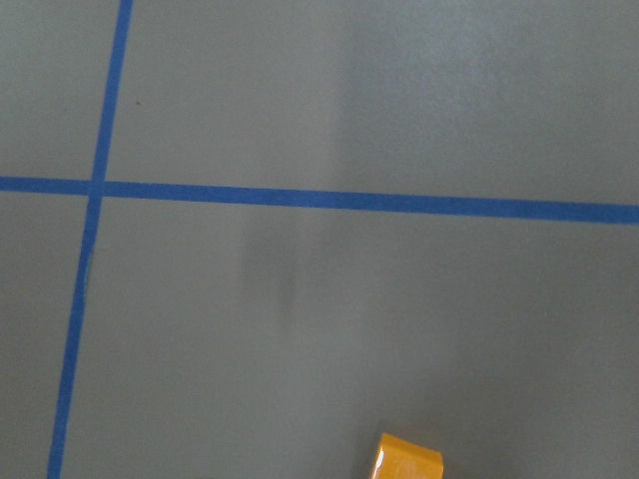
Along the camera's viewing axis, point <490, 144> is 24.8 centimeters out.
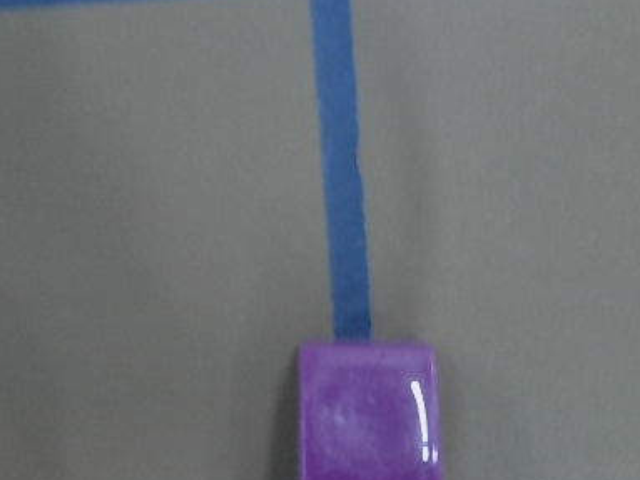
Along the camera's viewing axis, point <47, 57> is 19.5 centimeters out.
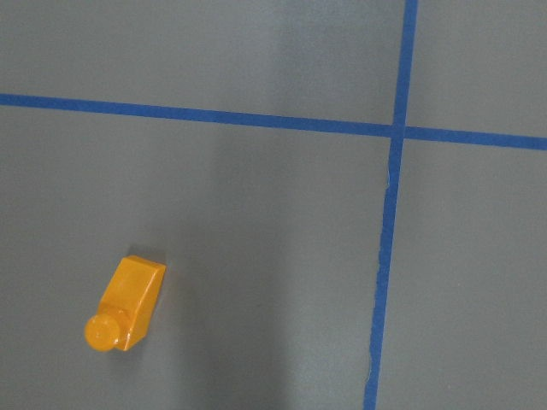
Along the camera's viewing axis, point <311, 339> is 32.5 centimeters out.
